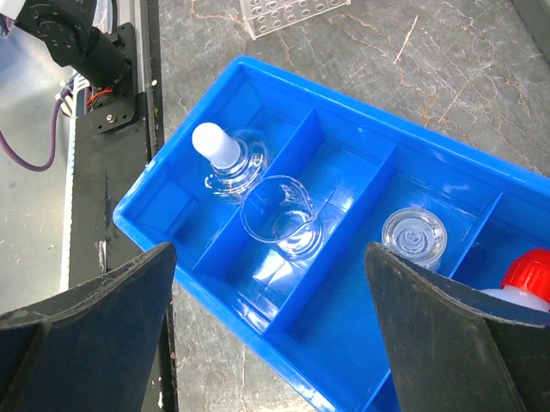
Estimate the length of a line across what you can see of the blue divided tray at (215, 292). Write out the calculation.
Real size ≈ 19.7 cm
Edge pixels: (230, 329), (417, 125)
Size in the image = √((417 - 230)² + (329 - 125)²) = 277 px
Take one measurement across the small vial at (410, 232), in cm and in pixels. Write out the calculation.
Real size ≈ 3.8 cm
Edge pixels: (386, 221), (445, 248)
Size in the image = √((445 - 386)² + (248 - 221)²) = 65 px
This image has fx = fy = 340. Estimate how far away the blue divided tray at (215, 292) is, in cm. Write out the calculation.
Depth = focal length · real size / size in the image = 340 · 19.7 / 277 = 24.2 cm
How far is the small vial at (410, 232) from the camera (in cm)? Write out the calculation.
Depth = focal length · real size / size in the image = 340 · 3.8 / 65 = 19.9 cm
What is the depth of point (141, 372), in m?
0.112
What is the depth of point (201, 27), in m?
0.485
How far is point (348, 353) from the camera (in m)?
0.278
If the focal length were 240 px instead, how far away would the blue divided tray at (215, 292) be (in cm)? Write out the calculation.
Depth = focal length · real size / size in the image = 240 · 19.7 / 277 = 17.1 cm
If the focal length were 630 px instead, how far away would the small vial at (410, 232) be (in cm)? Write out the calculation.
Depth = focal length · real size / size in the image = 630 · 3.8 / 65 = 36.8 cm
